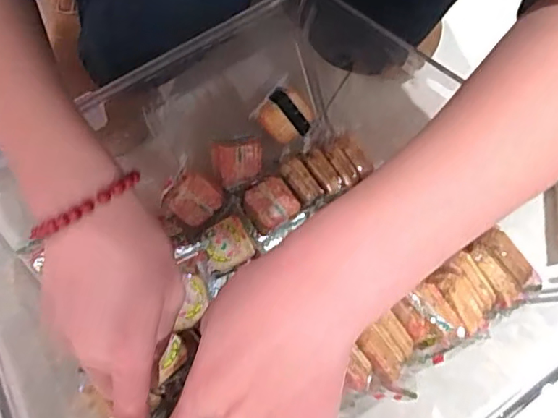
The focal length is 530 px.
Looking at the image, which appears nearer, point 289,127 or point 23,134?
point 23,134

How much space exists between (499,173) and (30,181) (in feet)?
0.770

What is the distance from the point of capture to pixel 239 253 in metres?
0.436

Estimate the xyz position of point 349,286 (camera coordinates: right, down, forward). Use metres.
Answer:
(0.032, 0.035, 0.252)

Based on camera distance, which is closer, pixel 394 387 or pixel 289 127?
pixel 394 387

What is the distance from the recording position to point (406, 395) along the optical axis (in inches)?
12.94

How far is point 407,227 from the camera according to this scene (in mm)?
248

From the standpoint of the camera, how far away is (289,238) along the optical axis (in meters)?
0.266

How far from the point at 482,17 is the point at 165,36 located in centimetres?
32.9

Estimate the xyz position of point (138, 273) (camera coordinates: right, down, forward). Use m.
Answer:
(-0.078, 0.035, 0.288)

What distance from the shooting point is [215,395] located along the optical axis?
270mm

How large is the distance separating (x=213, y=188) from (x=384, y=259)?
219 mm

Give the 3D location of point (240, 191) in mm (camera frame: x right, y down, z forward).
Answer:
(-34, -16, 457)

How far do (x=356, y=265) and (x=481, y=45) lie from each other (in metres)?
0.391

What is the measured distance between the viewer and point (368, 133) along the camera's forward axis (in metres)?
0.482

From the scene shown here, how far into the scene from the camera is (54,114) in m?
0.278

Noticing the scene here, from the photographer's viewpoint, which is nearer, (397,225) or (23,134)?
(397,225)

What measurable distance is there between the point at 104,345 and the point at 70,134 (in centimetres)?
11.6

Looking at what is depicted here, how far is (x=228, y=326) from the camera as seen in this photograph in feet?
0.900

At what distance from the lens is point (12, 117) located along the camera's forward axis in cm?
28.0

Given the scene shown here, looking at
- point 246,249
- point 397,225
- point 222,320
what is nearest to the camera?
point 397,225

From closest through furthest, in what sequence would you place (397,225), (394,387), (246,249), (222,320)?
(397,225) < (222,320) < (394,387) < (246,249)

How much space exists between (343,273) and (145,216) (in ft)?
0.391
